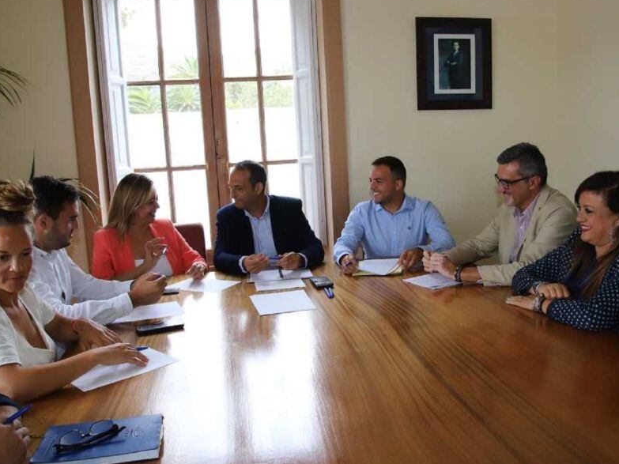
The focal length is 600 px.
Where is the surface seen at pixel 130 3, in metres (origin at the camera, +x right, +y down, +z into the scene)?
(-1.18, -1.50, 4.01)

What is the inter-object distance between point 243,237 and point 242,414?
1880 mm

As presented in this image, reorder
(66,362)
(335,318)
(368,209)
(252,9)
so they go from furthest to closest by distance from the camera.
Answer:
(252,9), (368,209), (335,318), (66,362)

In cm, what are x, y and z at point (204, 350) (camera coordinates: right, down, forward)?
(-32, 36, 184)

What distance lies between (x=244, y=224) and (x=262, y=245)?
16 centimetres

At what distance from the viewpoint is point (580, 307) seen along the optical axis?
1831mm

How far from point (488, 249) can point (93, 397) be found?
2.17m

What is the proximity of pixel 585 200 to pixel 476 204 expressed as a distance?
2117 millimetres

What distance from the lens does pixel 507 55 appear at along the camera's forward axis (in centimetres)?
396

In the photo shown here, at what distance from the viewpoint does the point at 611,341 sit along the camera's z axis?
1725 millimetres

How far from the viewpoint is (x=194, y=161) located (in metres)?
4.19

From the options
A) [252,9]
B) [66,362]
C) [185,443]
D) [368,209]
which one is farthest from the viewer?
[252,9]

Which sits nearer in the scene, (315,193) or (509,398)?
(509,398)

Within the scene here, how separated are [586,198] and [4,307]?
1.81 metres

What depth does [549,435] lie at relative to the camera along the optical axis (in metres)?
1.20

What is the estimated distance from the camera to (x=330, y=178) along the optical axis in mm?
3927

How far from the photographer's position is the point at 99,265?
2.87m

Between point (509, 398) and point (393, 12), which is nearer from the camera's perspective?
point (509, 398)

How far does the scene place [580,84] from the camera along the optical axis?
3770 millimetres

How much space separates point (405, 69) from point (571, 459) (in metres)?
3.15

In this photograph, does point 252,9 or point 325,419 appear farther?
point 252,9

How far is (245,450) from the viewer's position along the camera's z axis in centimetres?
123

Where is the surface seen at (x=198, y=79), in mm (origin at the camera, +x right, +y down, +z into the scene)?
(-743, -1030, 4091)
